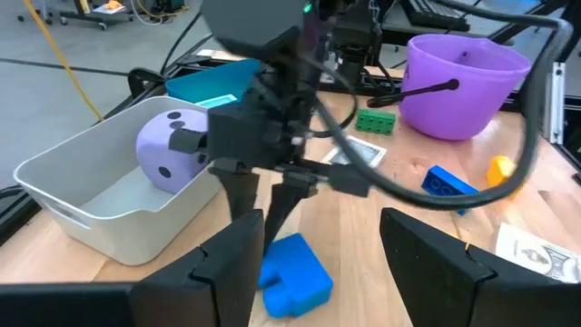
Give me the range from the camera to the grey bin seen at (x=67, y=218). Answer in millimeters.

Around 273 mm

vertical offset, wrist-cam image, gripper line to the grey bin seen at (x=67, y=218)
Answer in millimeters.

84 mm down

Which way should I jog the tool to line it up with the grey bin seen at (x=67, y=218), left or right?

Left

